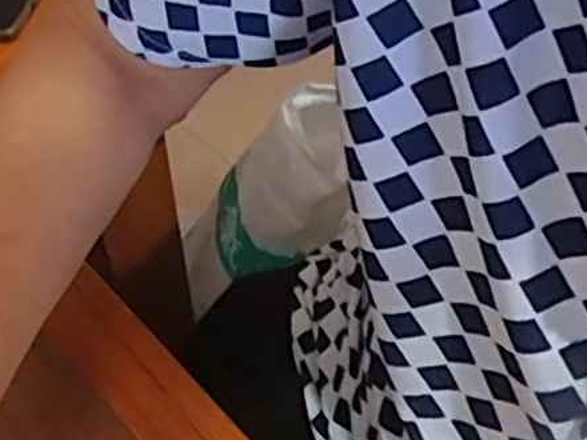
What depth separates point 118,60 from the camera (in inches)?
13.21

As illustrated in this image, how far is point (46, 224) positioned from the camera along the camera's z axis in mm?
290

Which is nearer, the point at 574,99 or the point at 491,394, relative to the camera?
the point at 574,99

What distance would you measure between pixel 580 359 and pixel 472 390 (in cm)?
5.4

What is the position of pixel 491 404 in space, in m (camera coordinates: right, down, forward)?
(0.075, 0.071, 0.325)

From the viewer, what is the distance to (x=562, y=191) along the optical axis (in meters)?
0.264

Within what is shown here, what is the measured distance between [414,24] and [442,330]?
4.91 inches

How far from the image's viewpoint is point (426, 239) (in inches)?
11.90

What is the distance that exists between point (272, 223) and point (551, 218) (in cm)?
34.0

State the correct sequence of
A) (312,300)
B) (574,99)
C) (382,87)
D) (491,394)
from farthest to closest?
(312,300), (491,394), (382,87), (574,99)

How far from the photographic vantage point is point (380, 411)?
39.0 cm

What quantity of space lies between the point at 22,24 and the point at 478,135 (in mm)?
404

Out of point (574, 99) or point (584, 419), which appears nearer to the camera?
point (574, 99)

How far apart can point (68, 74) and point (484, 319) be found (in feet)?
0.630

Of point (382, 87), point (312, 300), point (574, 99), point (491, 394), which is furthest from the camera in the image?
point (312, 300)

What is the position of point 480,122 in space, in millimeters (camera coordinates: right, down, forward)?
(57, -31, 254)

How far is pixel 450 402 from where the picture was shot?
1.120ft

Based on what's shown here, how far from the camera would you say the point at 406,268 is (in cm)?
31.2

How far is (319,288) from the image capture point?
0.488 metres

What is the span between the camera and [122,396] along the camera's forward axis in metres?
0.355

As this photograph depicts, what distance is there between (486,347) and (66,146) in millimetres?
179

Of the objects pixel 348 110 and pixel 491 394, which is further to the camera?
pixel 491 394

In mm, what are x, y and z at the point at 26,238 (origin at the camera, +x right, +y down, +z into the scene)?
(-98, 7, 283)
